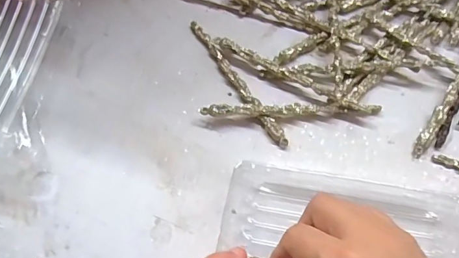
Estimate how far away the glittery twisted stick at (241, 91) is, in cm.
38.5
